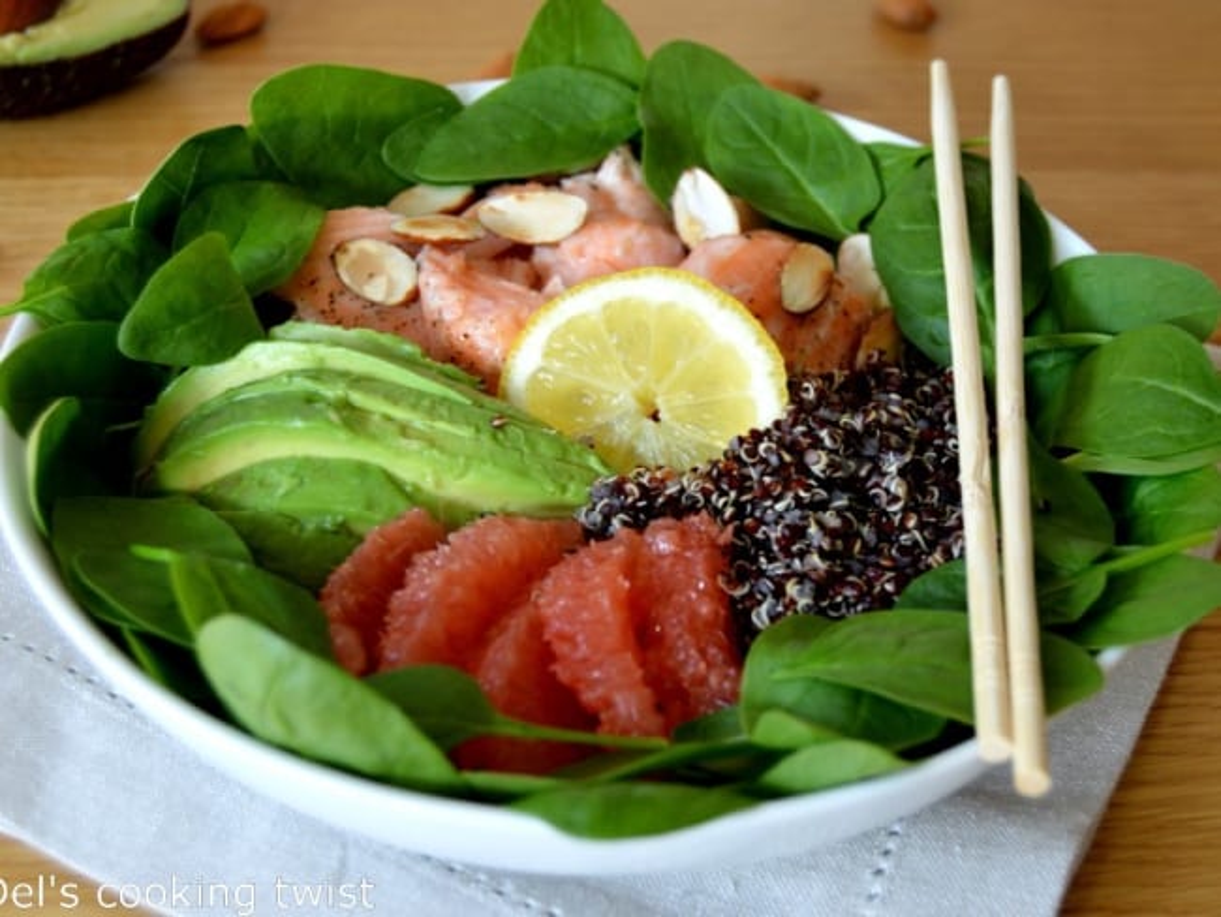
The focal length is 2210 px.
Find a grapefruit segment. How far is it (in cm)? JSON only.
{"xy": [468, 587], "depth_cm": 41.9}
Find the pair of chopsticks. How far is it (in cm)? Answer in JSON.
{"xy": [987, 579], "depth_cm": 39.9}
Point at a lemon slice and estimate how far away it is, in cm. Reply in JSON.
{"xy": [647, 369], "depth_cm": 48.3}
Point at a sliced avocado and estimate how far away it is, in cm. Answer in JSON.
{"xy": [380, 438], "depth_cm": 44.8}
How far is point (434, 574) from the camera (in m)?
0.420
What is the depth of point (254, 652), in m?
0.373
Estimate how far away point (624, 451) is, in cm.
48.0
